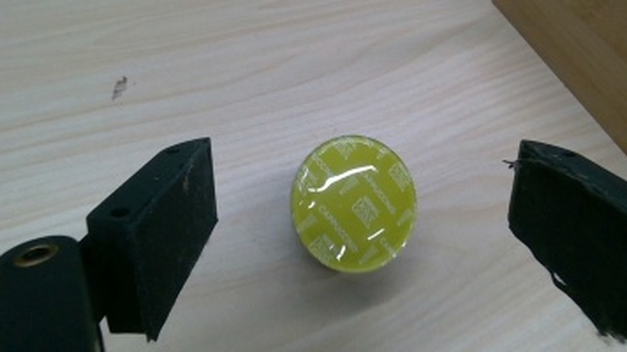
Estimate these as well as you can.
width of the lime-green coffee capsule in scene - 0.047 m
dist the lime-green coffee capsule at (353, 201) to the box at (604, 14) - 0.182 m
